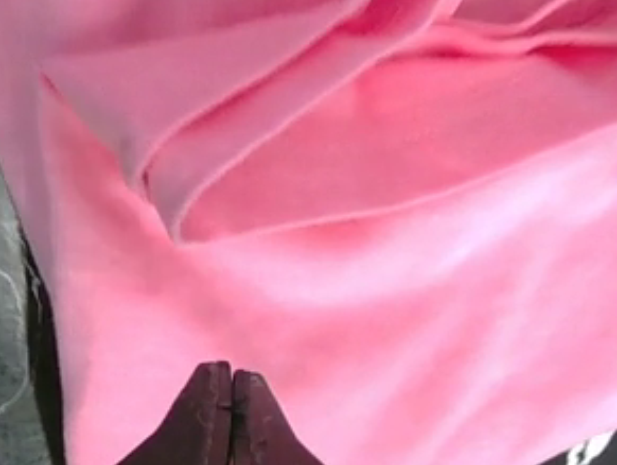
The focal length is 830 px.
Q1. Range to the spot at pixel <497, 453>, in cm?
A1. 27.9 cm.

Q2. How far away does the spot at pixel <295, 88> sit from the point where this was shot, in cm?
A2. 16.1 cm.

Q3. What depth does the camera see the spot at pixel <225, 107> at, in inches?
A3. 6.0 in.

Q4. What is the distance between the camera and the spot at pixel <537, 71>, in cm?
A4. 20.9 cm.

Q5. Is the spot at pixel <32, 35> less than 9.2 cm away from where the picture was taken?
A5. No.

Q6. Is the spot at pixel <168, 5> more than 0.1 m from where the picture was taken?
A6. Yes.

